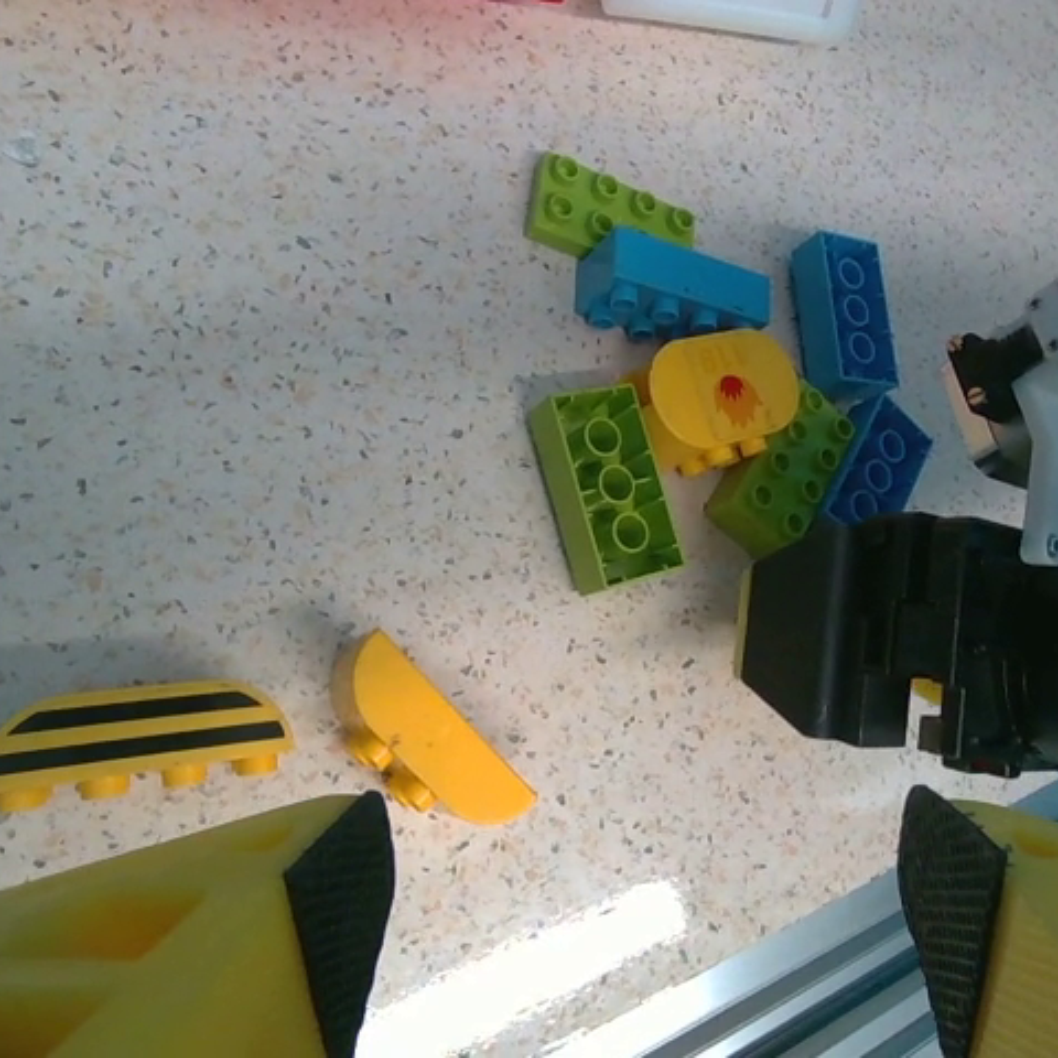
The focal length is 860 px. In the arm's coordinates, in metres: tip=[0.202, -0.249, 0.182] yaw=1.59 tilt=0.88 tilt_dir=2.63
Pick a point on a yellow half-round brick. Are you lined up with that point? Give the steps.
Yellow half-round brick: at (435, 739)
Where the gripper would land if lowered straight down: (331, 786)
Offset right in the picture ≈ 0.019 m
Offset up in the picture ≈ 0.013 m
Picture right, in the arm's axes = (cos(yaw), sin(yaw)) = (cos(1.59), sin(1.59)) = (-0.019, 1.000)
Picture up, in the arm's axes = (-sin(yaw), cos(yaw)) = (-1.000, -0.019)
Move = offset right · picture right + offset up · picture up = 0.019 · (-0.019, 1.000) + 0.013 · (-1.000, -0.019) = (-0.013, 0.019) m
Goal = tip + move = (0.202, -0.249) + (-0.013, 0.019) = (0.189, -0.230) m
Distance to move = √((-0.013)² + 0.019²) = 0.023 m
Lined up (within 0.02 m)? 0.023 ≥ 0.02, so no
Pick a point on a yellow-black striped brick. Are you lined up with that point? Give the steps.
Yellow-black striped brick: at (131, 739)
Where the gripper would land if lowered straight down: (331, 786)
Offset right in the picture ≈ -0.050 m
Offset up in the picture ≈ 0.012 m
Picture right, in the arm's axes = (cos(yaw), sin(yaw)) = (cos(1.59), sin(1.59)) = (-0.019, 1.000)
Picture up, in the arm's axes = (-sin(yaw), cos(yaw)) = (-1.000, -0.019)
Move = offset right · picture right + offset up · picture up = -0.050 · (-0.019, 1.000) + 0.012 · (-1.000, -0.019) = (-0.011, -0.050) m
Goal = tip + move = (0.202, -0.249) + (-0.011, -0.050) = (0.191, -0.299) m
Distance to move = √((-0.011)² + (-0.050)²) = 0.051 m
Lined up (within 0.02 m)? 0.051 ≥ 0.02, so no
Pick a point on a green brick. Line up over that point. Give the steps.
Green brick: at (609, 481)
Where the gripper would land if lowered straight down: (331, 786)
Offset right in the picture ≈ 0.077 m
Offset up in the picture ≈ 0.096 m
Picture right, in the arm's axes = (cos(yaw), sin(yaw)) = (cos(1.59), sin(1.59)) = (-0.019, 1.000)
Picture up, in the arm's axes = (-sin(yaw), cos(yaw)) = (-1.000, -0.019)
Move = offset right · picture right + offset up · picture up = 0.077 · (-0.019, 1.000) + 0.096 · (-1.000, -0.019) = (-0.097, 0.075) m
Goal = tip + move = (0.202, -0.249) + (-0.097, 0.075) = (0.105, -0.174) m
Distance to move = √((-0.097)² + 0.075²) = 0.123 m
Lined up to begin with (within 0.02 m)? 0.123 ≥ 0.02, so no
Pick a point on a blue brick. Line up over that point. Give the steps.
Blue brick: at (673, 283)
Where the gripper would land if lowered straight down: (331, 786)
Offset right in the picture ≈ 0.090 m
Offset up in the picture ≈ 0.163 m
Picture right, in the arm's axes = (cos(yaw), sin(yaw)) = (cos(1.59), sin(1.59)) = (-0.019, 1.000)
Picture up, in the arm's axes = (-sin(yaw), cos(yaw)) = (-1.000, -0.019)
Move = offset right · picture right + offset up · picture up = 0.090 · (-0.019, 1.000) + 0.163 · (-1.000, -0.019) = (-0.165, 0.087) m
Goal = tip + move = (0.202, -0.249) + (-0.165, 0.087) = (0.037, -0.162) m
Distance to move = √((-0.165)² + 0.087²) = 0.187 m
Lined up to begin with (within 0.02 m)? 0.187 ≥ 0.02, so no
